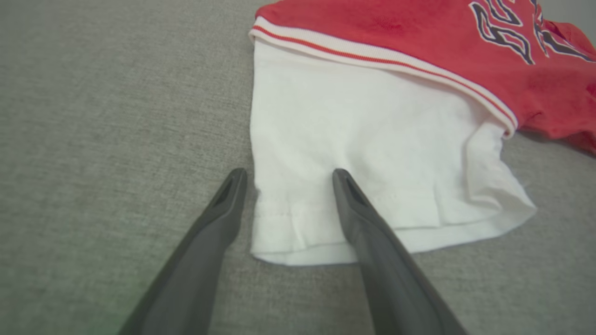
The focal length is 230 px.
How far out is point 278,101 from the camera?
0.12 m

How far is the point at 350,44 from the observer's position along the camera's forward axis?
0.14 m

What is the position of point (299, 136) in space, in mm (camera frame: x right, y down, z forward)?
(1, -13, 114)

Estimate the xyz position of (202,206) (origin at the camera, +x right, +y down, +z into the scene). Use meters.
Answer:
(-0.037, 0.017, 0.090)

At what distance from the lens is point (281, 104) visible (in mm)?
122

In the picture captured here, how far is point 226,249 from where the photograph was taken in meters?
0.08

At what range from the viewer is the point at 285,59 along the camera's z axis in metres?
0.14

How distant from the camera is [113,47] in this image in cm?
13.0

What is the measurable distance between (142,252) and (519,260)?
0.530 ft

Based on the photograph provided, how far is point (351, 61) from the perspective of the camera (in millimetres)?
139

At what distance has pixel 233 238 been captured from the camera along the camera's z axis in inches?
3.31

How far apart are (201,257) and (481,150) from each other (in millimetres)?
135

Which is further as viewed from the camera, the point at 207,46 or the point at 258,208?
the point at 207,46

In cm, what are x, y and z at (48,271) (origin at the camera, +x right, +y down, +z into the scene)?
(-8.3, 3.7, 7.2)

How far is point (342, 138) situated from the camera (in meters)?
0.12

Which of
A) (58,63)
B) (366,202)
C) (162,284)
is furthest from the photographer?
(58,63)

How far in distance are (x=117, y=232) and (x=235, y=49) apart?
12.1 cm

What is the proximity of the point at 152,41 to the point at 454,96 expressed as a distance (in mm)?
186

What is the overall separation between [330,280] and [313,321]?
15 mm

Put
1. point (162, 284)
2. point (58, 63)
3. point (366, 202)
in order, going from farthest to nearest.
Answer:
point (58, 63) > point (366, 202) > point (162, 284)

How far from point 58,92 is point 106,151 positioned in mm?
49

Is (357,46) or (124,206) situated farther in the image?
(357,46)

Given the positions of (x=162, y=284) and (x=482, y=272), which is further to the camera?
(x=482, y=272)
